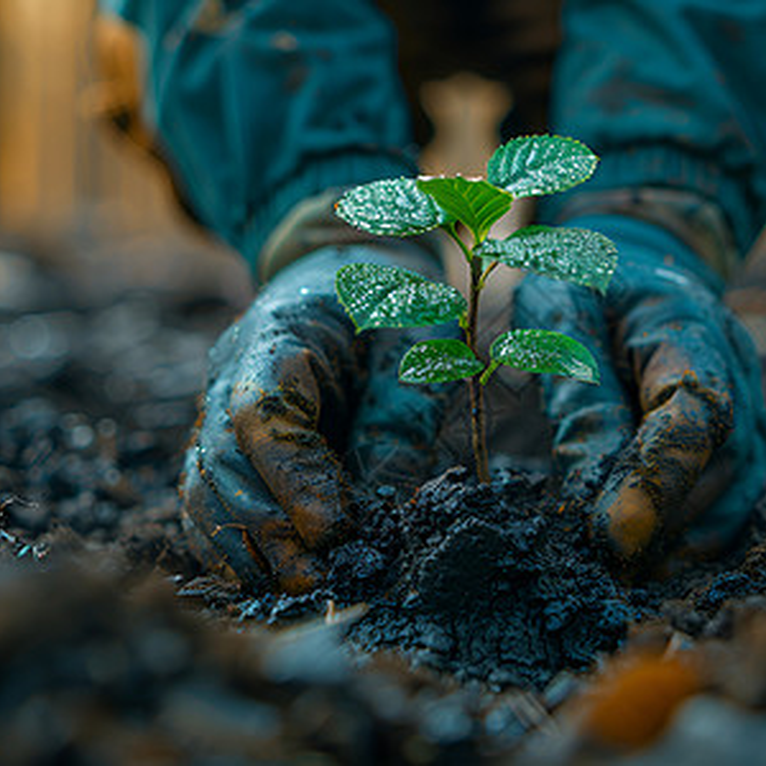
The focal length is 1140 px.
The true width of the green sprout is 11 cm.
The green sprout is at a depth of 47 cm.
